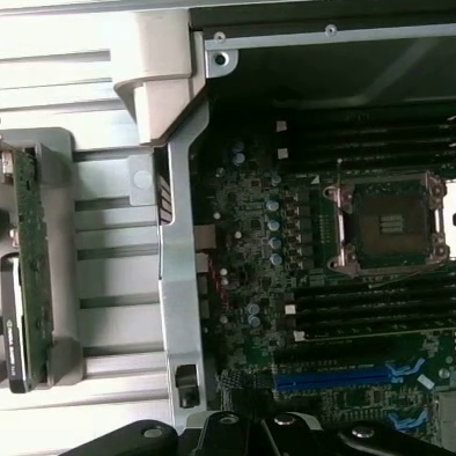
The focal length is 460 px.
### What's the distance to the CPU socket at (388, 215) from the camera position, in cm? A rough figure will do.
around 35 centimeters

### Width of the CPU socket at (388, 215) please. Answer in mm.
around 82 millimeters

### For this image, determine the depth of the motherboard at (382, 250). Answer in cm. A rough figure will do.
around 35 centimeters

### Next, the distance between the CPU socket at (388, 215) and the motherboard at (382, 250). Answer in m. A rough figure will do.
around 0.03 meters

